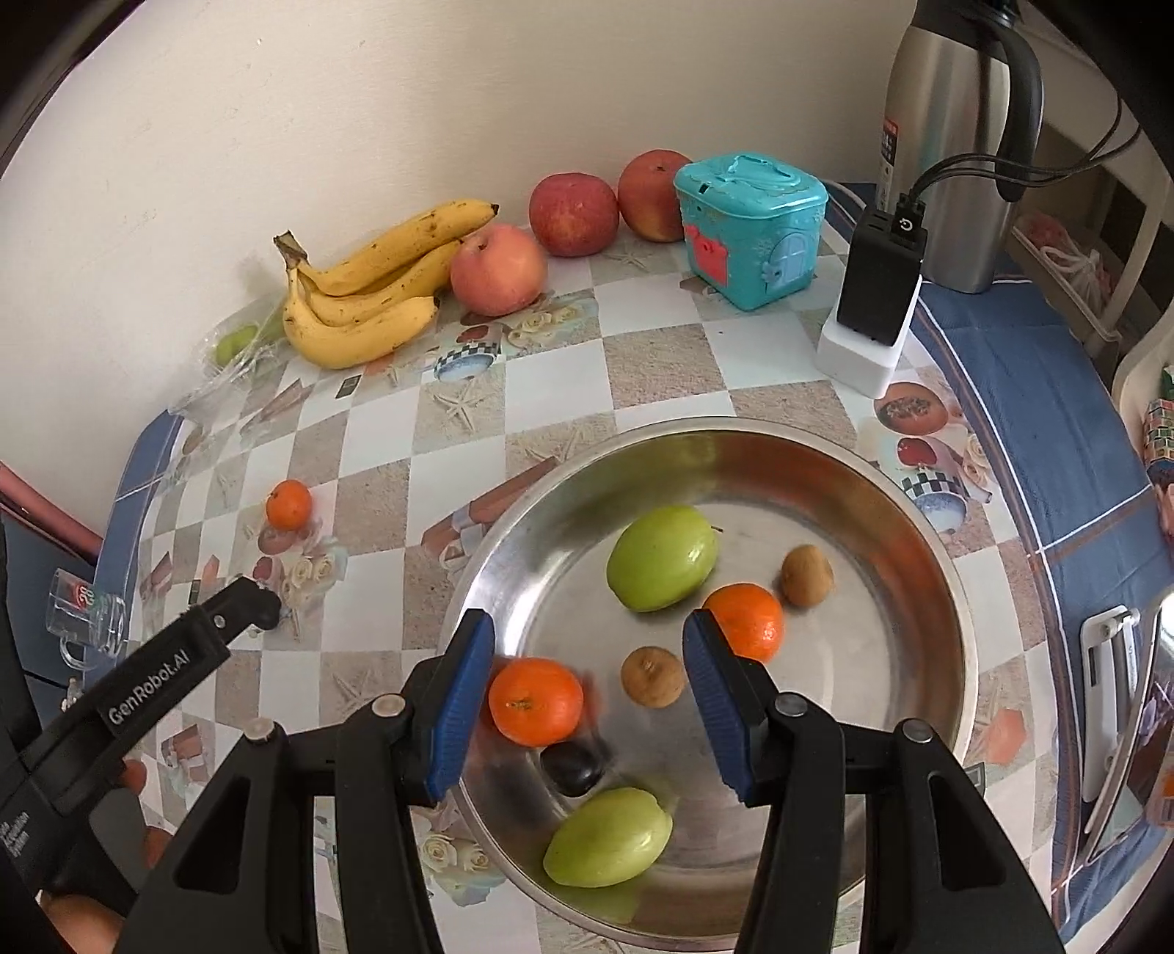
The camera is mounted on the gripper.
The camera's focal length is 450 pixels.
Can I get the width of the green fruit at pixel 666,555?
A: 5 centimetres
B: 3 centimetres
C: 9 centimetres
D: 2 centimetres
A
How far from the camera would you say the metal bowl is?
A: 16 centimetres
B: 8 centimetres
A
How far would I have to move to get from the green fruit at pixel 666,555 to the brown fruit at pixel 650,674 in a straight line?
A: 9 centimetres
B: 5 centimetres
B
